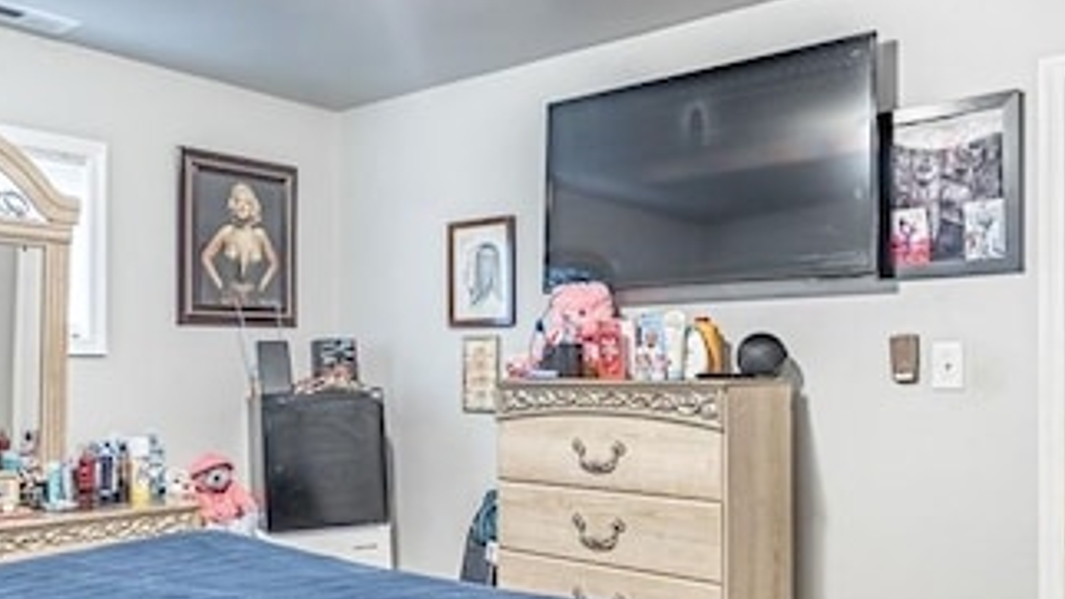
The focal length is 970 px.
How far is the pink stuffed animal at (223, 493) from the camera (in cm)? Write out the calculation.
Edges: (222, 455), (222, 529)
True size ≈ 25.8 cm
Size in pixels = 529 - 455 = 74 px
Distance from the camera = focal length · true size / size in pixels = 970 · 25.8 / 74 = 338.2 cm
